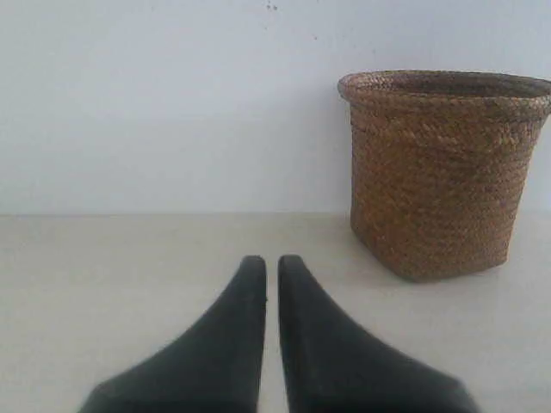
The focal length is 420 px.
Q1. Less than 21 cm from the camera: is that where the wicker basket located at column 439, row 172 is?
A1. No

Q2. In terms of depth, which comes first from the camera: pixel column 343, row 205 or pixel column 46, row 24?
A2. Pixel column 46, row 24

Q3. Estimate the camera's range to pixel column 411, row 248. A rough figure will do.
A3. 51 cm

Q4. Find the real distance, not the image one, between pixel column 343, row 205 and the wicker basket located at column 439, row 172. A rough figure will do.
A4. 27 cm

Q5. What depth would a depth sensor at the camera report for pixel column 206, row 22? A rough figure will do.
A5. 60 cm

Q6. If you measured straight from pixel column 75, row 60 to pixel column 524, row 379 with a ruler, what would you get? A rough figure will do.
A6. 66 cm

